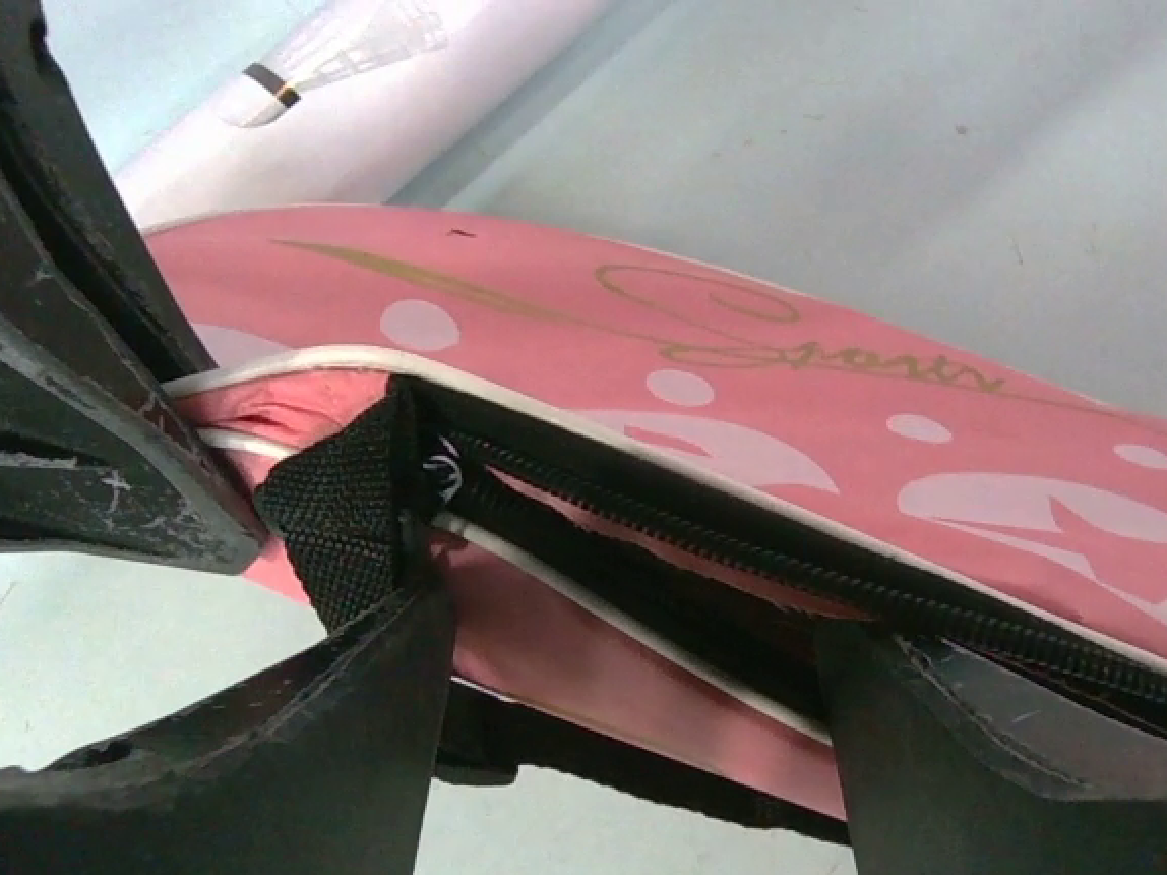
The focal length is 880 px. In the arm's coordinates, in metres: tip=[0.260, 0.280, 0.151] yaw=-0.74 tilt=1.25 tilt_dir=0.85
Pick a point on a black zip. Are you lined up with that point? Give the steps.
Black zip: at (1015, 639)
Where the gripper would land if it went straight down: (627, 595)
Gap right in the image ≈ 0.054 m
Gap up in the image ≈ -0.014 m
Image right, in the arm's axes = (cos(yaw), sin(yaw)) = (cos(-0.74), sin(-0.74)) = (0.738, -0.674)
Image up, in the arm's axes = (-sin(yaw), cos(yaw)) = (0.674, 0.738)
Move = gap right * image right + gap up * image up = 0.054 * (0.738, -0.674) + (-0.014) * (0.674, 0.738) = (0.030, -0.047) m
Goal = tip + move = (0.260, 0.280) + (0.030, -0.047) = (0.290, 0.233) m
Distance to move = sqrt(0.030^2 + (-0.047)^2) = 0.056 m
Lined up (within 0.02 m)? 0.056 >= 0.02, so no
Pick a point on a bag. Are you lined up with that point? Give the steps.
Bag: at (627, 469)
Where the gripper would land if it went straight down: (627, 595)
Gap right in the image ≈ 0.002 m
Gap up in the image ≈ 0.008 m
Image right, in the arm's axes = (cos(yaw), sin(yaw)) = (cos(-0.74), sin(-0.74)) = (0.738, -0.674)
Image up, in the arm's axes = (-sin(yaw), cos(yaw)) = (0.674, 0.738)
Move = gap right * image right + gap up * image up = 0.002 * (0.738, -0.674) + 0.008 * (0.674, 0.738) = (0.007, 0.005) m
Goal = tip + move = (0.260, 0.280) + (0.007, 0.005) = (0.267, 0.285) m
Distance to move = sqrt(0.007^2 + 0.005^2) = 0.009 m
Lined up (within 0.02 m)? 0.009 < 0.02, so yes
